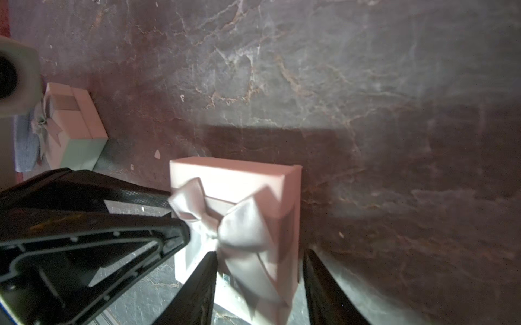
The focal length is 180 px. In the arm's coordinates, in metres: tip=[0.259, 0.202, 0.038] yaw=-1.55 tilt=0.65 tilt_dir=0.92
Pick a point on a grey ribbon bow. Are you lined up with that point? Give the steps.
Grey ribbon bow: at (239, 225)
Where the gripper would land if it went straight down: (258, 263)
Gap right in the picture ≈ -0.003 m
Gap up in the picture ≈ 0.024 m
Picture right, in the arm's axes = (cos(yaw), sin(yaw)) = (cos(-1.55), sin(-1.55)) = (0.021, -1.000)
Picture up, in the arm's axes = (-sin(yaw), cos(yaw)) = (1.000, 0.021)
Move = gap right × picture right + gap up × picture up = -0.003 × (0.021, -1.000) + 0.024 × (1.000, 0.021) = (0.024, 0.004) m
New position = tip + move = (0.259, 0.202) + (0.024, 0.004) = (0.283, 0.206) m
Length of the move = √(0.024² + 0.004²) = 0.024 m
Lined up (within 0.02 m)? 0.024 ≥ 0.02, so no
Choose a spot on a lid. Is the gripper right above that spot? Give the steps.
Lid: at (234, 174)
Where the gripper would land if it went straight down: (258, 263)
Gap right in the picture ≈ -0.007 m
Gap up in the picture ≈ 0.044 m
Picture right, in the arm's axes = (cos(yaw), sin(yaw)) = (cos(-1.55), sin(-1.55)) = (0.021, -1.000)
Picture up, in the arm's axes = (-sin(yaw), cos(yaw)) = (1.000, 0.021)
Move = gap right × picture right + gap up × picture up = -0.007 × (0.021, -1.000) + 0.044 × (1.000, 0.021) = (0.044, 0.008) m
New position = tip + move = (0.259, 0.202) + (0.044, 0.008) = (0.303, 0.210) m
Length of the move = √(0.044² + 0.008²) = 0.045 m
Lined up (within 0.02 m)? 0.045 ≥ 0.02, so no
